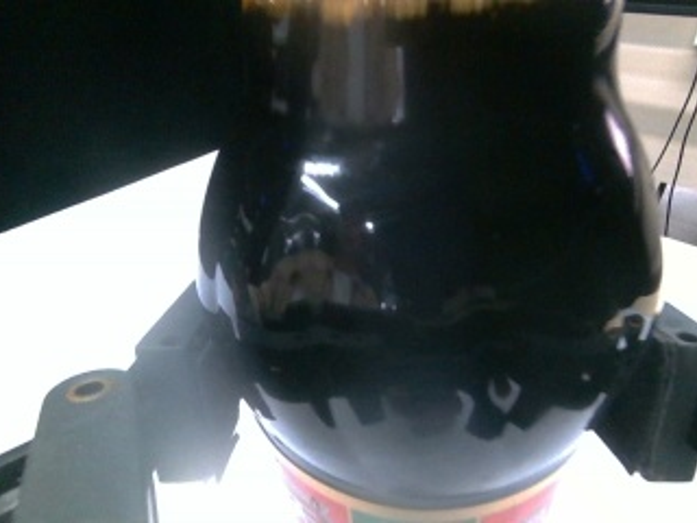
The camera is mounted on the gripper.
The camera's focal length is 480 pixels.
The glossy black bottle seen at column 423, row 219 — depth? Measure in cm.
It's 5.7 cm away.
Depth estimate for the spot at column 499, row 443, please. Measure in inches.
I'd estimate 2.7 in.
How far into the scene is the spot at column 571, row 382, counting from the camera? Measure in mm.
Roughly 65 mm.
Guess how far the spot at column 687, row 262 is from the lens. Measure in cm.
Around 33.1 cm.
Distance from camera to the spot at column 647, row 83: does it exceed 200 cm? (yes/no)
No.
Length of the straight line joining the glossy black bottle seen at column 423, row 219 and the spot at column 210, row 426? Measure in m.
They're about 0.052 m apart.
